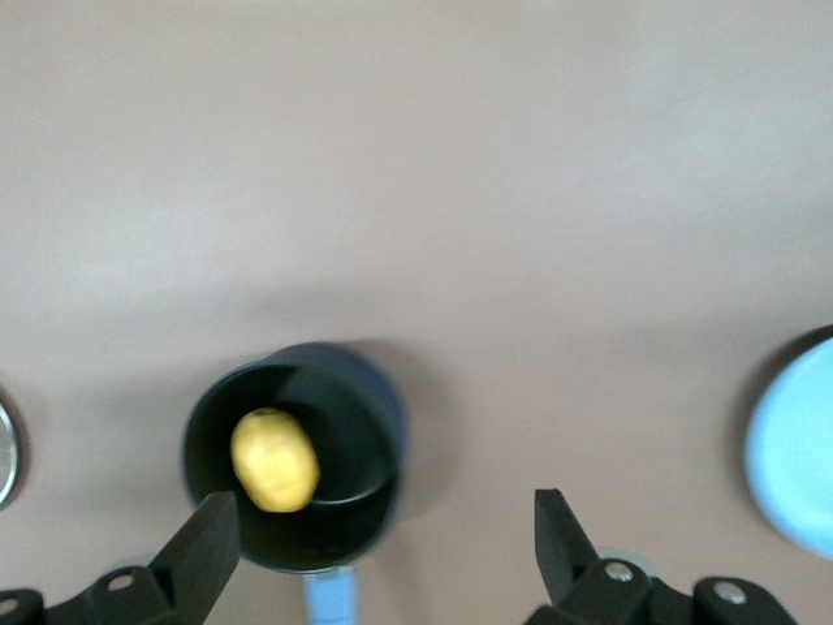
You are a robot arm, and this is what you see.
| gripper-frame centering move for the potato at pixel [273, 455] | 10 centimeters left, then 8 centimeters down |
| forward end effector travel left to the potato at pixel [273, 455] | 24 centimeters |
